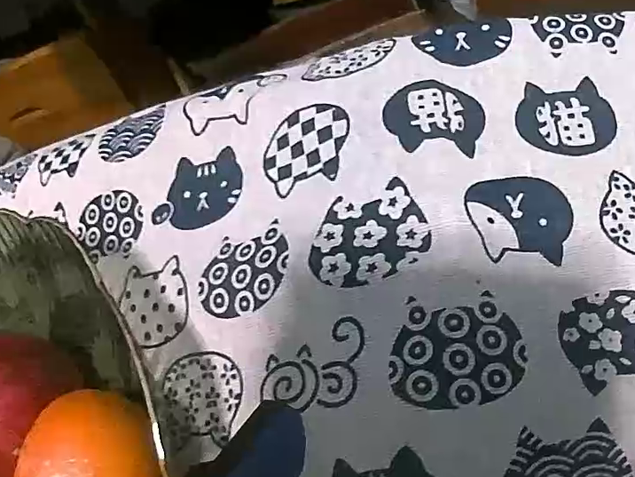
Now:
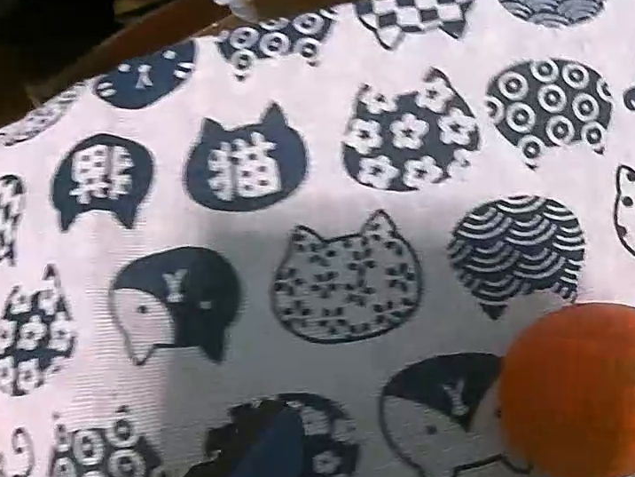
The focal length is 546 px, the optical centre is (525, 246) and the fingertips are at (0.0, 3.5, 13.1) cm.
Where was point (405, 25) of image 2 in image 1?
out of view
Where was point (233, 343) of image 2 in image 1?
[570, 251]
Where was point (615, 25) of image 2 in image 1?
out of view
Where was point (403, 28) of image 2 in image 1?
out of view
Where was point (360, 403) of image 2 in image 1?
out of view
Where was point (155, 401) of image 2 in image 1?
[509, 291]
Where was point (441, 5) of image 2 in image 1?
out of view
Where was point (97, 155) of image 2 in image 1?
[433, 96]
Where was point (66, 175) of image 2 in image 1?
[400, 108]
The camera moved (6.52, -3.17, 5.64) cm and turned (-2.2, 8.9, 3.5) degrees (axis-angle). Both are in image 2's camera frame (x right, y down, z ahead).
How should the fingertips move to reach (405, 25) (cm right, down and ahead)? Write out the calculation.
In image 1: out of view, so can't triangulate
Depth by eye: about 16.7 cm
Right of the camera: about -4.0 cm
Down from the camera: about -7.3 cm
From the fingertips = (right, down, depth) - fingertips = (-4.0, -7.3, 16.7) - (0.0, 3.5, 13.1) = (-4.0, -10.8, 3.6) cm
Between the fingers? no
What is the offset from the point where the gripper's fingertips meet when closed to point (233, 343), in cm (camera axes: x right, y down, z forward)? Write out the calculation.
In image 1: (570, 251)
Lens distortion: too large to triangulate
Depth by eye: about 13.1 cm
Right of the camera: about -7.9 cm
Down from the camera: about 2.6 cm
From the fingertips = (right, down, depth) - fingertips = (-7.9, 2.6, 13.1) - (0.0, 3.5, 13.1) = (-7.9, -0.9, 0.0) cm
Between the fingers? no
